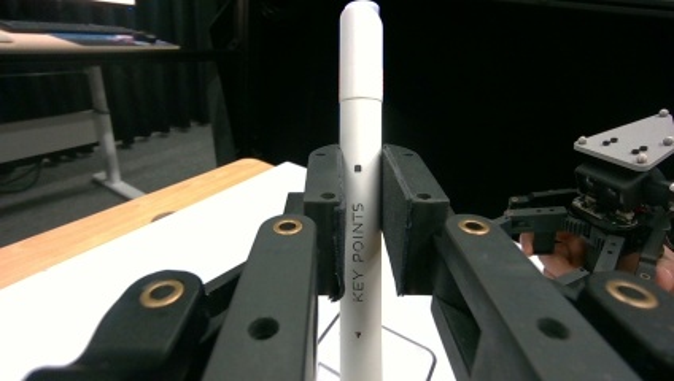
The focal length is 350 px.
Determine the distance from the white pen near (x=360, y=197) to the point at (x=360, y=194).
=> 1 millimetre
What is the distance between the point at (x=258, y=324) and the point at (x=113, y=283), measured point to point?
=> 367 millimetres
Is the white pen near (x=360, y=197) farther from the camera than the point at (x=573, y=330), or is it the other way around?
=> The white pen near (x=360, y=197)
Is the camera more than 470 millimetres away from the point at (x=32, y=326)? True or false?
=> False
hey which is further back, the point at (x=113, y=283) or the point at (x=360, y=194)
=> The point at (x=113, y=283)
